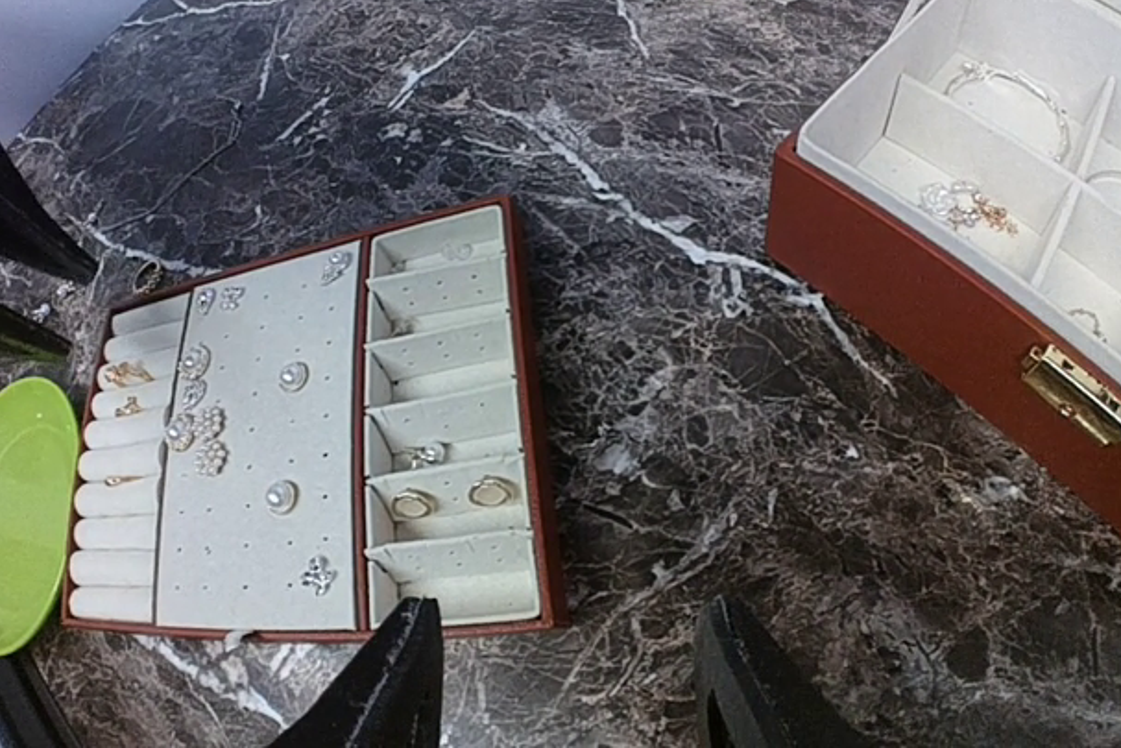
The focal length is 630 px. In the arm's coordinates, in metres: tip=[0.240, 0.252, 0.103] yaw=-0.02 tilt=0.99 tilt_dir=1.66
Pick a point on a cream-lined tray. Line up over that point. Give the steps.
Cream-lined tray: pixel (327, 453)
Where the gripper would land: (624, 635)
Error right in the image ≈ -0.095 m
Error up in the image ≈ 0.056 m
Image right, in the arm's axes = (cos(yaw), sin(yaw)) = (cos(-0.02), sin(-0.02)) = (1.000, -0.020)
Image up, in the arm's axes = (-sin(yaw), cos(yaw)) = (0.020, 1.000)
Move = error right × image right + error up × image up = -0.095 × (1.000, -0.020) + 0.056 × (0.020, 1.000) = (-0.094, 0.058) m
Target = tip + move = (0.240, 0.252) + (-0.094, 0.058) = (0.146, 0.310) m
Length of the move = √((-0.094)² + 0.058²) = 0.110 m
Lined up before moving (within 0.02 m)? 0.110 ≥ 0.02, so no
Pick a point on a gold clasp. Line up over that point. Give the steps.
Gold clasp: pixel (1073, 392)
Where the gripper would land: (624, 635)
Error right in the image ≈ 0.129 m
Error up in the image ≈ 0.043 m
Image right, in the arm's axes = (cos(yaw), sin(yaw)) = (cos(-0.02), sin(-0.02)) = (1.000, -0.020)
Image up, in the arm's axes = (-sin(yaw), cos(yaw)) = (0.020, 1.000)
Move = error right × image right + error up × image up = 0.129 × (1.000, -0.020) + 0.043 × (0.020, 1.000) = (0.130, 0.040) m
Target = tip + move = (0.240, 0.252) + (0.130, 0.040) = (0.370, 0.292) m
Length of the move = √(0.130² + 0.040²) = 0.136 m
Lined up before moving (within 0.02 m)? 0.136 ≥ 0.02, so no
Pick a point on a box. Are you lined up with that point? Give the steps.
Box: pixel (1024, 93)
Where the gripper would land: (624, 635)
Error right in the image ≈ 0.208 m
Error up in the image ≈ 0.203 m
Image right, in the arm's axes = (cos(yaw), sin(yaw)) = (cos(-0.02), sin(-0.02)) = (1.000, -0.020)
Image up, in the arm's axes = (-sin(yaw), cos(yaw)) = (0.020, 1.000)
Move = error right × image right + error up × image up = 0.208 × (1.000, -0.020) + 0.203 × (0.020, 1.000) = (0.212, 0.199) m
Target = tip + move = (0.240, 0.252) + (0.212, 0.199) = (0.452, 0.451) m
Length of the move = √(0.212² + 0.199²) = 0.291 m
Lined up (within 0.02 m)? 0.291 ≥ 0.02, so no
